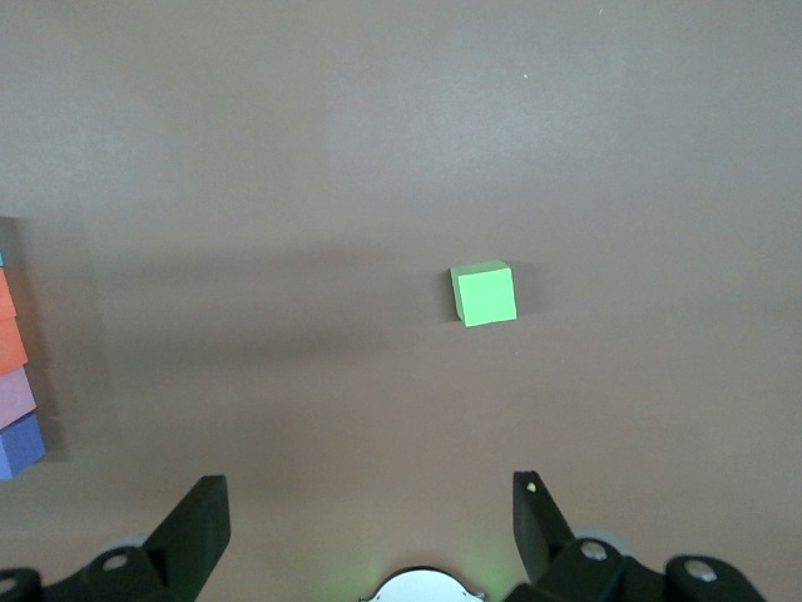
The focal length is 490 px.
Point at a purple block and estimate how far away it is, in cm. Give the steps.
Pixel: (18, 404)
Edge pixels: (17, 369), (17, 419)
Apparent span = 419 - 369 = 50 px
Actual span: about 6.2 cm
Distance from the camera = focal length * actual span / apparent span = 490 * 6.2 / 50 = 60.8 cm
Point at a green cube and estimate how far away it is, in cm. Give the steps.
Pixel: (483, 285)
Edge pixels: (479, 264), (489, 322)
Apparent span = sqrt((489 - 479)^2 + (322 - 264)^2) = 59 px
Actual span: about 6.7 cm
Distance from the camera = focal length * actual span / apparent span = 490 * 6.7 / 59 = 55.6 cm
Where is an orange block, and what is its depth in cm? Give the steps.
Pixel: (13, 351)
Edge pixels: (13, 319), (13, 369)
Apparent span = 369 - 319 = 50 px
Actual span: about 6.2 cm
Distance from the camera = focal length * actual span / apparent span = 490 * 6.2 / 50 = 60.8 cm
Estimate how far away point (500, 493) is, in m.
0.67
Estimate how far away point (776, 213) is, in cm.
57.3
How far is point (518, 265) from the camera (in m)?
0.59
